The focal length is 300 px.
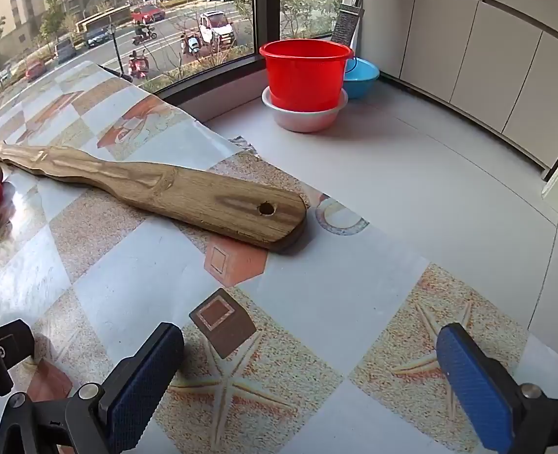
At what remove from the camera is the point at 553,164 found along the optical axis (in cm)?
88.1

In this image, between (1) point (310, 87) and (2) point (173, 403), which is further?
(1) point (310, 87)

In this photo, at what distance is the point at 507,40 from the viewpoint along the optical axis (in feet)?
2.487

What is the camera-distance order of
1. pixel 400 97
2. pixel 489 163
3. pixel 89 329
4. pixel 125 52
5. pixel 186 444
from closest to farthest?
pixel 186 444
pixel 89 329
pixel 125 52
pixel 489 163
pixel 400 97

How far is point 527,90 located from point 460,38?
0.358 metres

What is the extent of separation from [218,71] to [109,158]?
3.574 ft

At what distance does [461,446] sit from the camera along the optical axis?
2.89 inches

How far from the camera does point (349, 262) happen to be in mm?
128

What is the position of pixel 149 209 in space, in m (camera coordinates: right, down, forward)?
(-0.069, -0.009, 0.148)

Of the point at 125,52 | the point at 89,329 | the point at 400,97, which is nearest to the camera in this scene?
the point at 89,329

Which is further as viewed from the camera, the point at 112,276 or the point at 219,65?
the point at 219,65

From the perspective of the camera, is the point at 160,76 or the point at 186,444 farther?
the point at 160,76

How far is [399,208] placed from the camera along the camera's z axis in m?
0.894

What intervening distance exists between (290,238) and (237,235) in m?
0.024

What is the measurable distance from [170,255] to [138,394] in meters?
0.075

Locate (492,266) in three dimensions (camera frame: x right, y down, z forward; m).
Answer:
(0.655, 0.117, 0.751)

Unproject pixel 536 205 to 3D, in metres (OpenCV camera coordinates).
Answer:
(1.030, -0.104, 0.883)

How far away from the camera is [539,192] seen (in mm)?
924

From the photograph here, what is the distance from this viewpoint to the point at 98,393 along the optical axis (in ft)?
0.210

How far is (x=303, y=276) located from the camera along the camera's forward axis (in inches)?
4.97

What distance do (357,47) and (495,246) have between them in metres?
1.216

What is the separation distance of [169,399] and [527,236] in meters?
1.165

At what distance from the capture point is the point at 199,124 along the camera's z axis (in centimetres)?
20.5
